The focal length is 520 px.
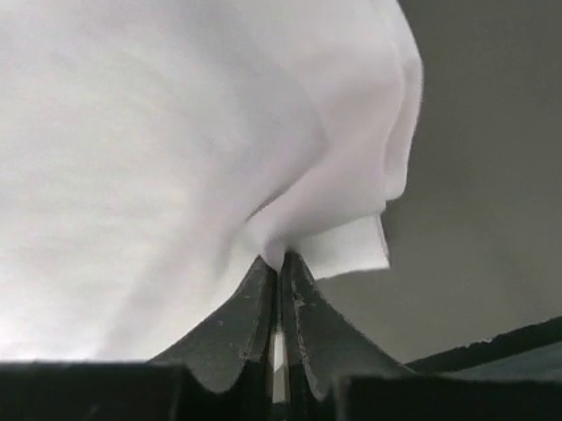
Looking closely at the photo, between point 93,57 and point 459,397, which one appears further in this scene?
point 93,57

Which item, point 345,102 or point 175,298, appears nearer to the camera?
point 345,102

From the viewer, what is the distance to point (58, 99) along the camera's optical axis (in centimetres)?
13.7

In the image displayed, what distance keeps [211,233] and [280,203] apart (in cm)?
2.6

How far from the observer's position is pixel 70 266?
176 mm

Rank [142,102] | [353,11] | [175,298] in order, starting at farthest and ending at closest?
[175,298], [142,102], [353,11]

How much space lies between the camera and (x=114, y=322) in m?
0.189

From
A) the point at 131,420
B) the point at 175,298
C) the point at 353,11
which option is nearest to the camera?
the point at 131,420

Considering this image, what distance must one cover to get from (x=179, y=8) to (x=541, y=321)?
5.91 inches

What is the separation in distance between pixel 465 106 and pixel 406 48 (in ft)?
0.074

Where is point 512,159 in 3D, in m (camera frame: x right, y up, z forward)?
(0.062, 0.014, 0.137)

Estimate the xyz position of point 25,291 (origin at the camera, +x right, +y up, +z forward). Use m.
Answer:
(-0.090, -0.029, 0.185)

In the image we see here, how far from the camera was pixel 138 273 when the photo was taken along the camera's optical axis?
0.174m

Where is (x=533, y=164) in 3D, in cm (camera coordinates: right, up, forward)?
(6.8, 1.2, 13.7)

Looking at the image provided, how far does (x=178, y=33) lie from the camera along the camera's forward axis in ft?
0.407

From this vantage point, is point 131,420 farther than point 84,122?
No

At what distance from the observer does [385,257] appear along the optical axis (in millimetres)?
161

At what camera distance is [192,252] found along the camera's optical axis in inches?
6.52

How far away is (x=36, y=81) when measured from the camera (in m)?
0.134

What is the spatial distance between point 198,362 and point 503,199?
105 mm

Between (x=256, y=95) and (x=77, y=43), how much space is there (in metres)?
0.046

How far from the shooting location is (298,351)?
82 millimetres
